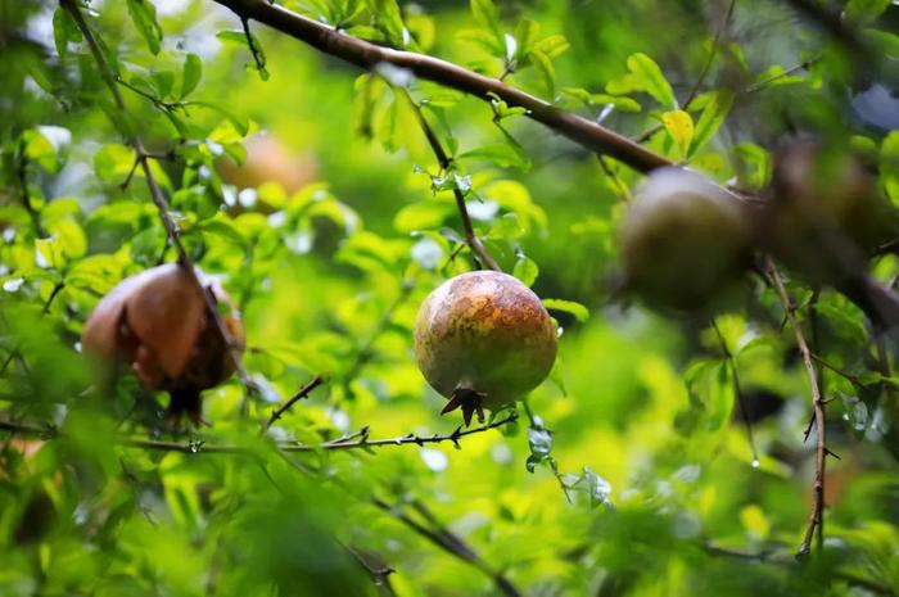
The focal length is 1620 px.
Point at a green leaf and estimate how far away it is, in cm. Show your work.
Pixel: (500, 155)
Edge pixels: (459, 155), (529, 159)
Size in pixels = √((529 − 459)² + (159 − 155)²) = 70 px
Real size ≈ 3.7 cm
Depth = focal length × real size ÷ size in pixels = 1620 × 3.7 ÷ 70 = 85.6 cm
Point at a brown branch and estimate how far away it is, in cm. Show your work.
Pixel: (818, 420)
Edge pixels: (769, 258), (821, 548)
Size in pixels = √((821 − 769)² + (548 − 258)²) = 295 px
Real size ≈ 13.4 cm
Depth = focal length × real size ÷ size in pixels = 1620 × 13.4 ÷ 295 = 73.6 cm
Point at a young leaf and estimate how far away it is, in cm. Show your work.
Pixel: (712, 118)
Edge pixels: (690, 154), (728, 90)
Size in pixels = √((728 − 690)² + (154 − 90)²) = 74 px
Real size ≈ 3.9 cm
Depth = focal length × real size ÷ size in pixels = 1620 × 3.9 ÷ 74 = 85.4 cm
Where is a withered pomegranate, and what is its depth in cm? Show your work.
Pixel: (165, 335)
Edge pixels: (102, 299), (231, 372)
Size in pixels = √((231 − 102)² + (372 − 299)²) = 148 px
Real size ≈ 7.5 cm
Depth = focal length × real size ÷ size in pixels = 1620 × 7.5 ÷ 148 = 82.1 cm
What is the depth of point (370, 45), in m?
0.821
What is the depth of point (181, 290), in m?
0.819
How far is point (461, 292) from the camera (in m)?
0.746
